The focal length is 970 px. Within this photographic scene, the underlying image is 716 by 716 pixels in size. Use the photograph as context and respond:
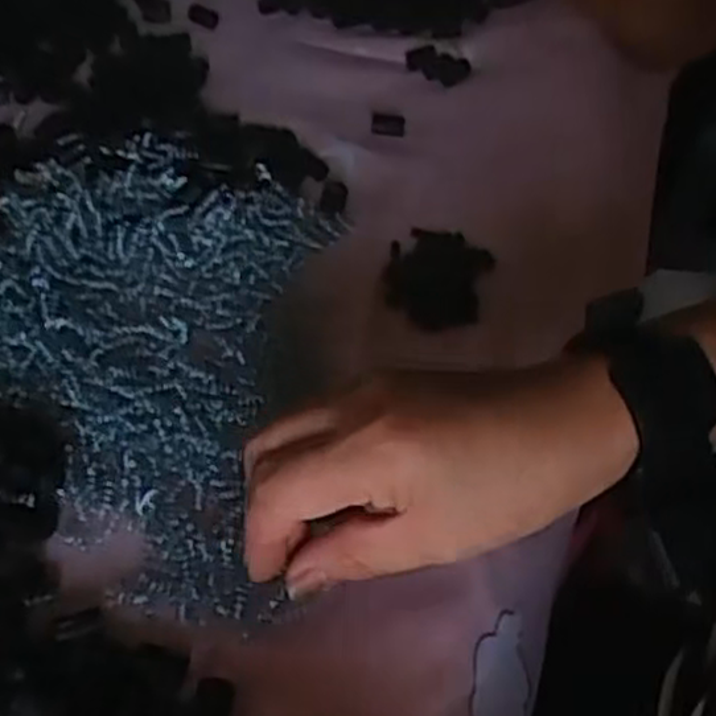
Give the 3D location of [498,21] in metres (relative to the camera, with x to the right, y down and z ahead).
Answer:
(0.092, -0.218, 0.654)

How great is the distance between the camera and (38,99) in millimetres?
596

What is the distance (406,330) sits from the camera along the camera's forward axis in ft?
1.582

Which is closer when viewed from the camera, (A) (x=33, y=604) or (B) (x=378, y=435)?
(B) (x=378, y=435)

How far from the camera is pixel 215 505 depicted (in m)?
0.409

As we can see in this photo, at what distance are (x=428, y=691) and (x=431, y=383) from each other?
0.118m

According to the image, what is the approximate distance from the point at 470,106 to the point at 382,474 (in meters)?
0.358

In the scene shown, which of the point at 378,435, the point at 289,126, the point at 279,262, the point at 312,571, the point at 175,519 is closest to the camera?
the point at 378,435

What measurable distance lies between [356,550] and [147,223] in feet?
0.797

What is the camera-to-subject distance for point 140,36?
2.131ft

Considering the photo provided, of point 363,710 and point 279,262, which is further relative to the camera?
point 279,262

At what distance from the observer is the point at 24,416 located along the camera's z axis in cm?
42.2

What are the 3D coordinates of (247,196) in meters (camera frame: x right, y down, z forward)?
(-0.059, -0.086, 0.529)

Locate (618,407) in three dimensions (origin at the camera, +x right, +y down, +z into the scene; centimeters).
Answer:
(9.2, 1.8, 34.5)

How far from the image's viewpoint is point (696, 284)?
2.705ft

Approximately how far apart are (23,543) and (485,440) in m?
0.196

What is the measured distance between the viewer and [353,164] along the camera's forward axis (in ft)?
1.864

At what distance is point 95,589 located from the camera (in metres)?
0.384

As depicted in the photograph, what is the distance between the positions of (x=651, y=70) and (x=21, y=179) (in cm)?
41.0

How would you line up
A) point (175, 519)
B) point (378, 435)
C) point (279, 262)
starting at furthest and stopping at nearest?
point (279, 262)
point (175, 519)
point (378, 435)

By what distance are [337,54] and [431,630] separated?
1.336 ft

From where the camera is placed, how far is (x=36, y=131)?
1.866 feet

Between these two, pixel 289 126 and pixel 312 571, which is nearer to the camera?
pixel 312 571
